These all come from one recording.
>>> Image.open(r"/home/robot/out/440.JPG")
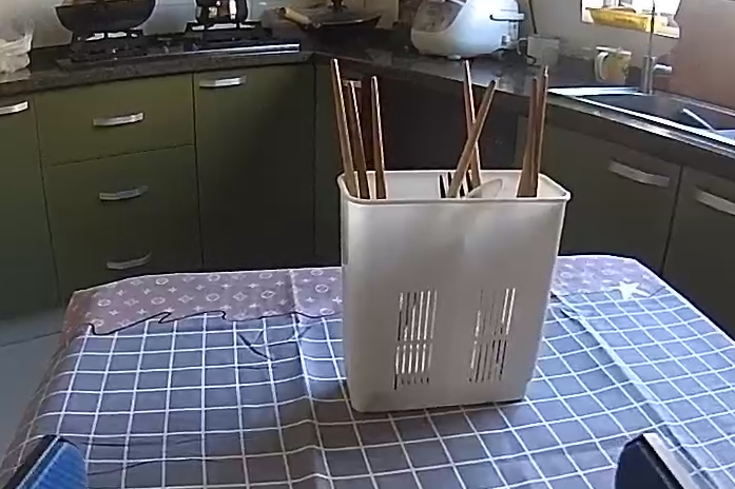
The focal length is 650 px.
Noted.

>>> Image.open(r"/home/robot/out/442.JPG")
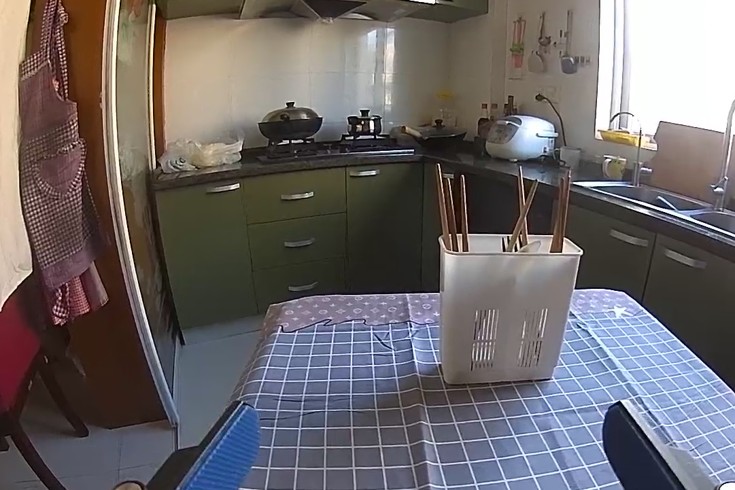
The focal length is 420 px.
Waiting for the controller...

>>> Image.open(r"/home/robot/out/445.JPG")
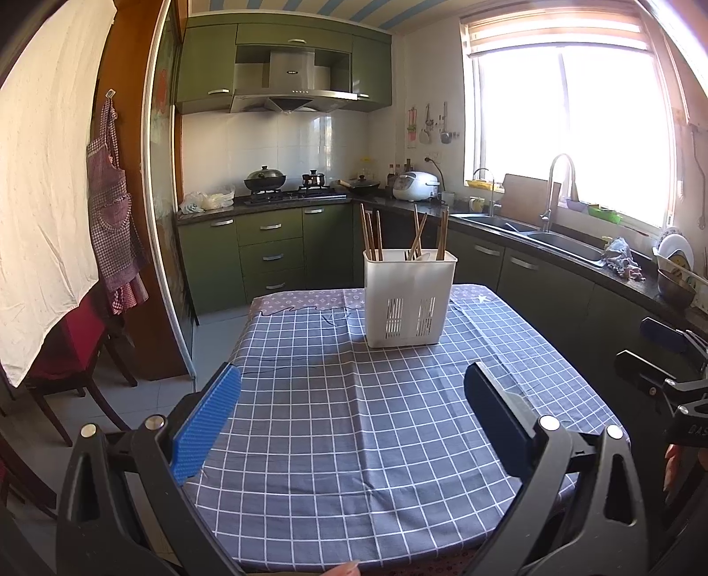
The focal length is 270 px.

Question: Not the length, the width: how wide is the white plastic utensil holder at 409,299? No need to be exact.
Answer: Roughly 0.14 m.

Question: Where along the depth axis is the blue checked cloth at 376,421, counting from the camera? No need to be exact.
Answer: Roughly 0.32 m from the viewpoint.

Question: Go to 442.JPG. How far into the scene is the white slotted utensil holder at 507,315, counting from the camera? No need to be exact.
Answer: 0.43 m.

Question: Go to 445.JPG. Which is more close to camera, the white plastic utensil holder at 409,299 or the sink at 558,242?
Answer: The nearer one is the white plastic utensil holder.

